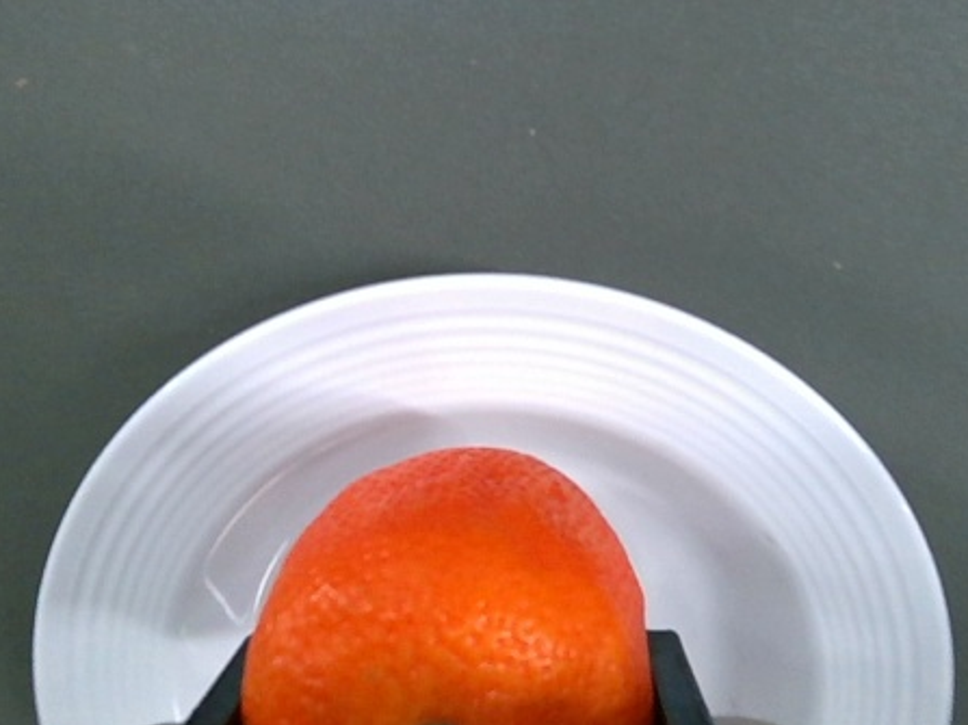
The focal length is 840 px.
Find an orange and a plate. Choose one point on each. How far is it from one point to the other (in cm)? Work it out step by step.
Orange: pixel (447, 687), depth: about 11.4 cm
Plate: pixel (774, 539), depth: about 19.7 cm
Offset across the image: about 7.0 cm
Depth offset = 19.7 - 11.4 = 8.3 cm
Total distance = sqrt(offset across the image^2 + depth offset^2) = sqrt(7.0^2 + 8.3^2) = 10.9 cm
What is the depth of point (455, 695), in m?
0.114
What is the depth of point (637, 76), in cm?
18.9
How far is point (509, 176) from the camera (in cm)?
19.6
